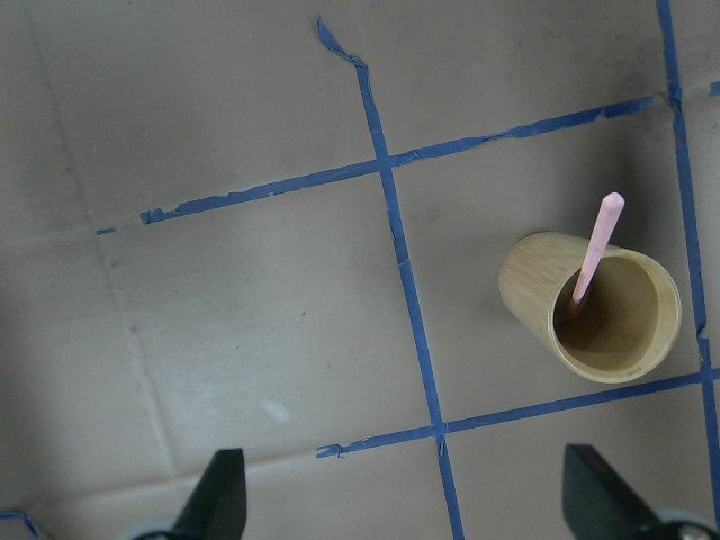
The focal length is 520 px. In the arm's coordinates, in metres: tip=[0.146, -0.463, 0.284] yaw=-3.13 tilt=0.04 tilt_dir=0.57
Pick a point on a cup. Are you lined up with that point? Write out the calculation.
Cup: at (623, 332)
Going straight down, the gripper lands at: (389, 299)
Offset right in the image: about 0.161 m
Offset up in the image: about -0.009 m
Image right, in the arm's axes = (cos(yaw), sin(yaw)) = (cos(-3.13), sin(-3.13)) = (-1.000, -0.012)
Image up, in the arm's axes = (-sin(yaw), cos(yaw)) = (0.012, -1.000)
Move = offset right * image right + offset up * image up = 0.161 * (-1.000, -0.012) + (-0.009) * (0.012, -1.000) = (-0.161, 0.007) m
Target = tip + move = (0.146, -0.463) + (-0.161, 0.007) = (-0.015, -0.456) m
Length of the move = sqrt((-0.161)^2 + 0.007^2) = 0.161 m
Lined up (within 0.02 m)? 0.161 >= 0.02, so no
